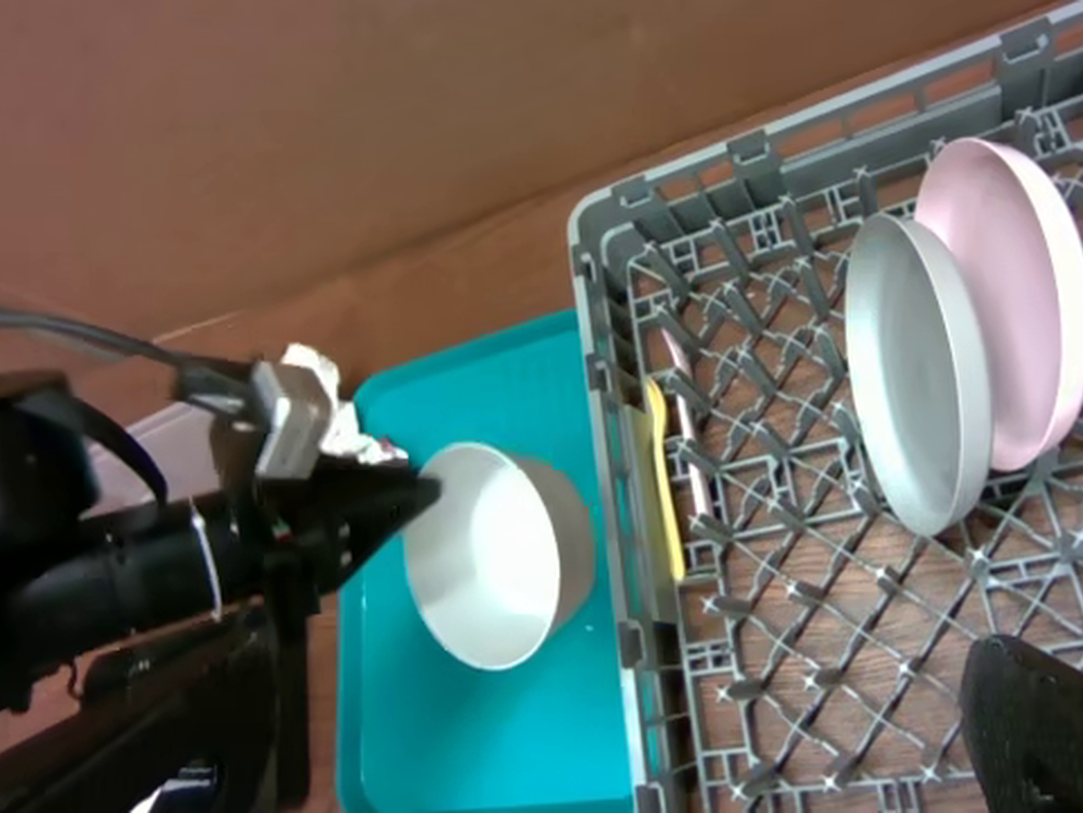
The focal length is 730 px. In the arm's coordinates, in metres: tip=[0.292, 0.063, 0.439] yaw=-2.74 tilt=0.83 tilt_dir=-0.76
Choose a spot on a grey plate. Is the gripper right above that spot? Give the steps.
Grey plate: pixel (912, 330)
Going straight down, the gripper lands at: (888, 652)
Error right in the image ≈ 0.039 m
Error up in the image ≈ 0.181 m
Image right, in the arm's axes = (cos(yaw), sin(yaw)) = (cos(-2.74), sin(-2.74)) = (-0.920, -0.391)
Image up, in the arm's axes = (-sin(yaw), cos(yaw)) = (0.391, -0.920)
Move = error right × image right + error up × image up = 0.039 × (-0.920, -0.391) + 0.181 × (0.391, -0.920) = (0.035, -0.182) m
Target = tip + move = (0.292, 0.063) + (0.035, -0.182) = (0.327, -0.119) m
Distance to move = √(0.035² + (-0.182)²) = 0.185 m
Lined up (within 0.02 m)? 0.185 ≥ 0.02, so no
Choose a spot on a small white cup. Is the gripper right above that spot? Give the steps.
Small white cup: pixel (502, 540)
Going straight down, the gripper lands at: (888, 652)
Error right in the image ≈ -0.198 m
Error up in the image ≈ 0.061 m
Image right, in the arm's axes = (cos(yaw), sin(yaw)) = (cos(-2.74), sin(-2.74)) = (-0.920, -0.391)
Image up, in the arm's axes = (-sin(yaw), cos(yaw)) = (0.391, -0.920)
Move = error right × image right + error up × image up = -0.198 × (-0.920, -0.391) + 0.061 × (0.391, -0.920) = (0.206, 0.021) m
Target = tip + move = (0.292, 0.063) + (0.206, 0.021) = (0.498, 0.084) m
Distance to move = √(0.206² + 0.021²) = 0.207 m
Lined up (within 0.02 m)? 0.207 ≥ 0.02, so no
